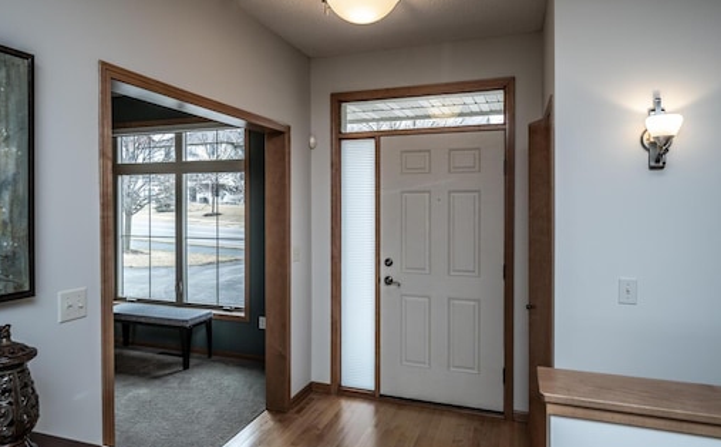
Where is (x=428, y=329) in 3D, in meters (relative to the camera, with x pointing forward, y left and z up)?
(3.59, -0.52, -0.80)

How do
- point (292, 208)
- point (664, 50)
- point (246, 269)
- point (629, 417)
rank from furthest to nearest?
point (246, 269)
point (292, 208)
point (664, 50)
point (629, 417)

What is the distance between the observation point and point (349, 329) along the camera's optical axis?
3842 mm

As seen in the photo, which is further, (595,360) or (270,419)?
(270,419)

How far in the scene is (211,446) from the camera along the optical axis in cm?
290

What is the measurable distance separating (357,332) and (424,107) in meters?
1.85

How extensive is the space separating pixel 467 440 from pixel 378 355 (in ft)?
3.07

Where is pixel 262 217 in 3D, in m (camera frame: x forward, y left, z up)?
(4.58, 0.96, 0.06)

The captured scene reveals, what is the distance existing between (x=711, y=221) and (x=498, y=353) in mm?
1688

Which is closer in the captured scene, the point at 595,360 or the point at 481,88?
the point at 595,360

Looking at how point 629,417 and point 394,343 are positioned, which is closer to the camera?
point 629,417

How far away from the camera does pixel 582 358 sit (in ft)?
7.49

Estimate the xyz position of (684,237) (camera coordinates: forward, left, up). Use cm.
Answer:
(217, -147, -6)

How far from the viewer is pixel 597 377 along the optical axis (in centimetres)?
122

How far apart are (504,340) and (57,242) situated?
2.83 metres

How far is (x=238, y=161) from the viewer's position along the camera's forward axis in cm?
466

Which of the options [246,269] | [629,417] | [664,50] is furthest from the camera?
[246,269]

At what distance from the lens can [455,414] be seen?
3.44m

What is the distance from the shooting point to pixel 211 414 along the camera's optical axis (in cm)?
336

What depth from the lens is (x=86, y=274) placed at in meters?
1.84

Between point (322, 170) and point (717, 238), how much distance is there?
2585 millimetres

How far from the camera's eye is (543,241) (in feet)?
9.08

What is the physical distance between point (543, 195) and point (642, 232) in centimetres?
65
